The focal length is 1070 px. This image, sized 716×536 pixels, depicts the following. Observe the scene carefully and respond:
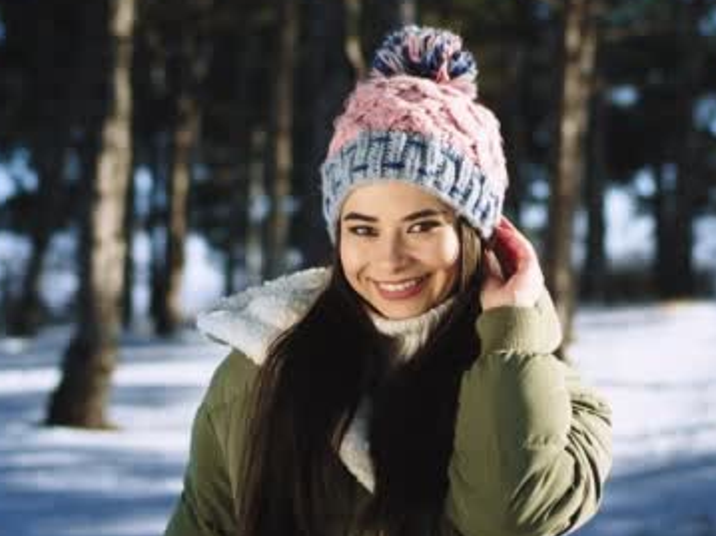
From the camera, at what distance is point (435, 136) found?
75.4 inches

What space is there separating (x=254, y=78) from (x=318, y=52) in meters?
13.7

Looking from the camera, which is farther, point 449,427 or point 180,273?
point 180,273

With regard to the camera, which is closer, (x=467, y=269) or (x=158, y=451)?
(x=467, y=269)

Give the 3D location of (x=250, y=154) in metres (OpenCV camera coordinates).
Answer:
(-1.82, -1.93, 18.25)

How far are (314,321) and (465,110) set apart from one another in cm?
49

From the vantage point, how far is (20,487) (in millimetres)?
6040

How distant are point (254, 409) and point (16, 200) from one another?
69.3 feet

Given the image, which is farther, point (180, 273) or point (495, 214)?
point (180, 273)

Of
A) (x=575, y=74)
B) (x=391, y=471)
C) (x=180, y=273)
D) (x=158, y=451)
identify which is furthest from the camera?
(x=180, y=273)

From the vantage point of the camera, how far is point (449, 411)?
1869mm

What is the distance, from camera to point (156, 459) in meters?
6.76

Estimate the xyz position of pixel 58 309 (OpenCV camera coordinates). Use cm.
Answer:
(-758, 106, 2769)

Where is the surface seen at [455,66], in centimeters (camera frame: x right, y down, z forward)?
(19, -39, 204)

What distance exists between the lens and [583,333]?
47.1 ft

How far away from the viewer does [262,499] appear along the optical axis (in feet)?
6.23

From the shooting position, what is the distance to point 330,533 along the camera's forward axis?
1.90 meters

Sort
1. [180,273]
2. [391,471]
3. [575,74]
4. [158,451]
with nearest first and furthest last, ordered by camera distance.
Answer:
[391,471]
[158,451]
[575,74]
[180,273]

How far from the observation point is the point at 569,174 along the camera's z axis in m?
10.5

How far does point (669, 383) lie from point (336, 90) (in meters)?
5.12

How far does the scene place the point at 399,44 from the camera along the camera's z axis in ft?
6.73

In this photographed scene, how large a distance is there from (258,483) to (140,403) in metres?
6.98

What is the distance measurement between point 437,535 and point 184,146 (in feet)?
48.8
